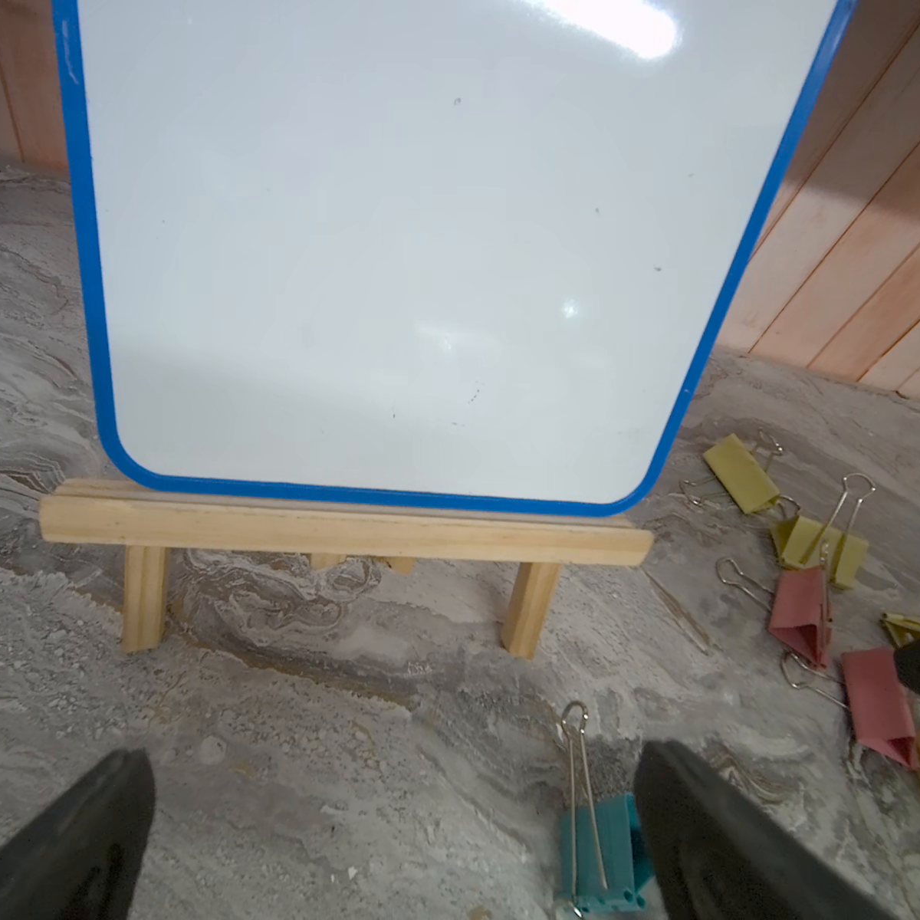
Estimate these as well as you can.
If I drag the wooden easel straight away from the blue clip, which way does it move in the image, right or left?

left

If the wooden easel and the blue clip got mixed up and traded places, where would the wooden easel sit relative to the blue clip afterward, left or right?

right

